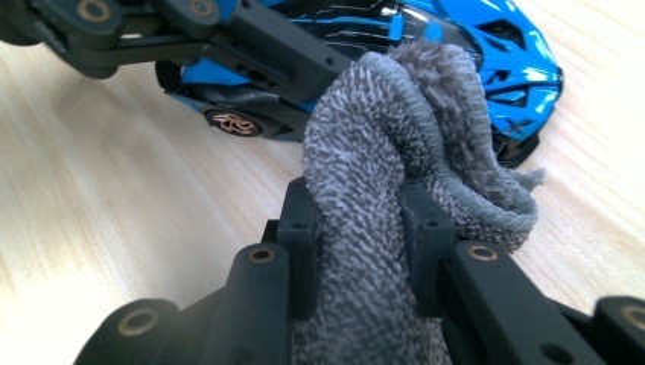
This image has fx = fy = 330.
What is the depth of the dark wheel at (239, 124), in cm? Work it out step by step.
Actual size ≈ 2.4 cm
Edge pixels: (204, 114), (261, 130)
Apparent size = √((261 - 204)² + (130 - 114)²) = 59 px
Depth = focal length × actual size / apparent size = 330 × 2.4 / 59 = 13.4 cm
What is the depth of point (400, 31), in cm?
11.3
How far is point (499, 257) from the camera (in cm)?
6.3
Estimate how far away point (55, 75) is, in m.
0.17
